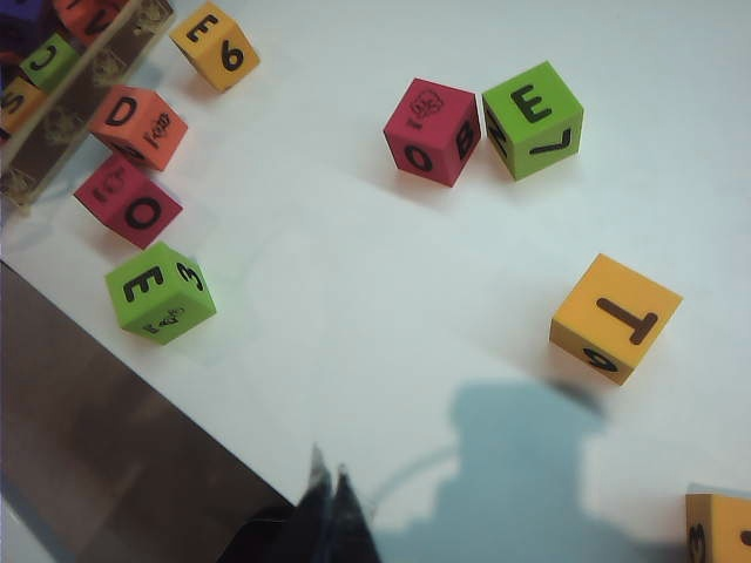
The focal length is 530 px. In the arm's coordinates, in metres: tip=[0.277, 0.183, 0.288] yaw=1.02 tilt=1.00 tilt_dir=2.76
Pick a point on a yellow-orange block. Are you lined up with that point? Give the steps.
Yellow-orange block: pixel (611, 317)
Where the gripper would land if it went straight down: (476, 518)
Error right in the image ~ 0.085 m
Error up in the image ~ 0.104 m
Image right, in the arm's axes = (cos(yaw), sin(yaw)) = (cos(1.02), sin(1.02)) = (0.523, 0.852)
Image up, in the arm's axes = (-sin(yaw), cos(yaw)) = (-0.852, 0.523)
Move = error right * image right + error up * image up = 0.085 * (0.523, 0.852) + 0.104 * (-0.852, 0.523) = (-0.044, 0.127) m
New position = tip + move = (0.277, 0.183) + (-0.044, 0.127) = (0.233, 0.310) m
Distance to move = sqrt((-0.044)**2 + 0.127**2) = 0.134 m
Lined up (within 0.02 m)? 0.134 >= 0.02, so no
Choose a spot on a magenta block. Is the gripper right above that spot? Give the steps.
Magenta block: pixel (431, 131)
Where the gripper would land if it went straight down: (476, 518)
Error right in the image ~ -0.015 m
Error up in the image ~ 0.249 m
Image right, in the arm's axes = (cos(yaw), sin(yaw)) = (cos(1.02), sin(1.02)) = (0.523, 0.852)
Image up, in the arm's axes = (-sin(yaw), cos(yaw)) = (-0.852, 0.523)
Move = error right * image right + error up * image up = -0.015 * (0.523, 0.852) + 0.249 * (-0.852, 0.523) = (-0.220, 0.117) m
New position = tip + move = (0.277, 0.183) + (-0.220, 0.117) = (0.057, 0.300) m
Distance to move = sqrt((-0.220)**2 + 0.117**2) = 0.249 m
Lined up (within 0.02 m)? 0.249 >= 0.02, so no
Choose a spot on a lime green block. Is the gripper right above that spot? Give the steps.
Lime green block: pixel (533, 112)
Where the gripper would land if it went straight down: (476, 518)
Error right in the image ~ 0.056 m
Error up in the image ~ 0.254 m
Image right, in the arm's axes = (cos(yaw), sin(yaw)) = (cos(1.02), sin(1.02)) = (0.523, 0.852)
Image up, in the arm's axes = (-sin(yaw), cos(yaw)) = (-0.852, 0.523)
Move = error right * image right + error up * image up = 0.056 * (0.523, 0.852) + 0.254 * (-0.852, 0.523) = (-0.187, 0.181) m
New position = tip + move = (0.277, 0.183) + (-0.187, 0.181) = (0.090, 0.364) m
Distance to move = sqrt((-0.187)**2 + 0.181**2) = 0.260 m
Lined up (within 0.02 m)? 0.260 >= 0.02, so no
